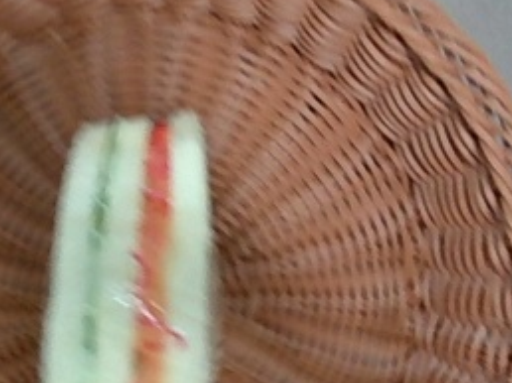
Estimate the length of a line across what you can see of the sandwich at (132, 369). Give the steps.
Real size ≈ 5.3 cm
Edges: (41, 363), (214, 375)
Apparent size = √((214 - 41)² + (375 - 363)²) = 173 px
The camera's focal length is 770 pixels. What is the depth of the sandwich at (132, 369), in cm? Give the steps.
Depth = focal length × real size / apparent size = 770 × 5.3 / 173 = 23.6 cm
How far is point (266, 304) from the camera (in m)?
0.312
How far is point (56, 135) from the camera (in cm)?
30.4
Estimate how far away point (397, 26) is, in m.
0.249
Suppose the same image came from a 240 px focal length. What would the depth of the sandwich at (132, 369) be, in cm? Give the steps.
Depth = focal length × real size / apparent size = 240 × 5.3 / 173 = 7.4 cm
